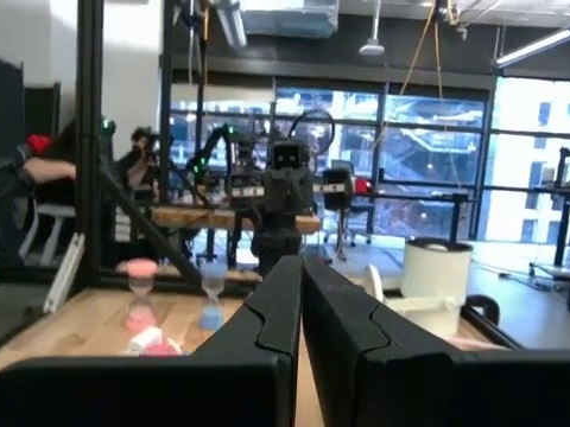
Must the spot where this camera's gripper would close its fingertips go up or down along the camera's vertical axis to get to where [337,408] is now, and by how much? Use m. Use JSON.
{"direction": "down", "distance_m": 0.020}

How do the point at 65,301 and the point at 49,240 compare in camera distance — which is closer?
the point at 65,301

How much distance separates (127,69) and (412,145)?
302.1 cm

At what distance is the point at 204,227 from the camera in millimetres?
1723

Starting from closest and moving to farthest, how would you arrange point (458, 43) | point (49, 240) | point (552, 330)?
point (49, 240)
point (552, 330)
point (458, 43)

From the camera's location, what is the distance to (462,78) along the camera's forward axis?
13.949ft

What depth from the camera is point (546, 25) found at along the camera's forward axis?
160.15 inches

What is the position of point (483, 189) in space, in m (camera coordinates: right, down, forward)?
(2.220, -0.273, 4.394)

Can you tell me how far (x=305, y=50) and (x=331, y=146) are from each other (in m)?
1.077

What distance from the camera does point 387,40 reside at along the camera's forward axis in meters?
4.201

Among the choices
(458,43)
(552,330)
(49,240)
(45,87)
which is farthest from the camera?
(458,43)

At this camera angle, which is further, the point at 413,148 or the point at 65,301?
the point at 413,148

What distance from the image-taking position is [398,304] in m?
0.618

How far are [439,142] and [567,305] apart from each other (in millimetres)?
2013

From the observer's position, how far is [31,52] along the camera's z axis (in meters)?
3.239

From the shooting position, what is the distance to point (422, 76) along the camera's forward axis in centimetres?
425.7

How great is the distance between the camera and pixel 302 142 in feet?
1.987

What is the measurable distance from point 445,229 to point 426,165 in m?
0.757

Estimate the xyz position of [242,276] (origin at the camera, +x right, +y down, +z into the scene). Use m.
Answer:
(-0.094, 0.140, 0.857)

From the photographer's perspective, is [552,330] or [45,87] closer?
[552,330]

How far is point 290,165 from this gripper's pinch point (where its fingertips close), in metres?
0.510

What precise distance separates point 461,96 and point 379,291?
430.3cm

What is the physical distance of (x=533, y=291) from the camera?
138.00 inches

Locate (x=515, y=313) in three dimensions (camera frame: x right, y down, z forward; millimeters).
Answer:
(1732, 753, 2961)

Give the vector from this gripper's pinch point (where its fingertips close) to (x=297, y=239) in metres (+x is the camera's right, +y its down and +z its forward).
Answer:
(0.017, 0.030, 0.625)

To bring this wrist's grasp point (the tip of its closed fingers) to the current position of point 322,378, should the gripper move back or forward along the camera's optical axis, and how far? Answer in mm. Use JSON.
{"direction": "back", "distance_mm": 24}

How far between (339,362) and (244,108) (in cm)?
435.7
